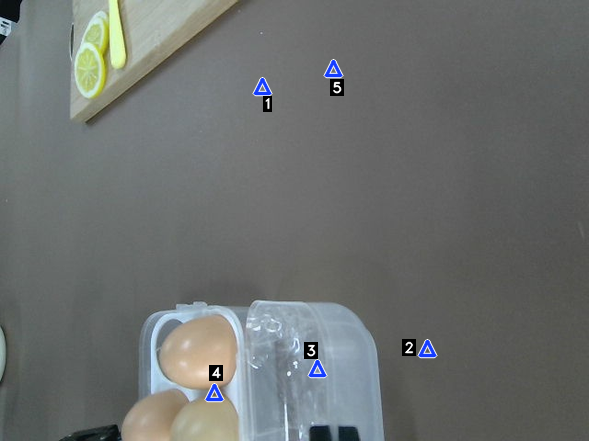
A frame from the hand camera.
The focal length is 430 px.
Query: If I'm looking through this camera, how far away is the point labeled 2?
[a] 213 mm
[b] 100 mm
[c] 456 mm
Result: [a]
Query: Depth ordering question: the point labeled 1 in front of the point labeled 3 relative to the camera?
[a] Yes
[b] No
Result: [b]
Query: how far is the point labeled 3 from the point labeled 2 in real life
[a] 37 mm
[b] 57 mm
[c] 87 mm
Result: [b]
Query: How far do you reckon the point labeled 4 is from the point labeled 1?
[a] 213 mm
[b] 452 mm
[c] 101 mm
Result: [a]
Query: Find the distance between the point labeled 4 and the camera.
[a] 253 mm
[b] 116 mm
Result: [a]
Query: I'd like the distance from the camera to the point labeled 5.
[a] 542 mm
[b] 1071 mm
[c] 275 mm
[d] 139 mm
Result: [c]
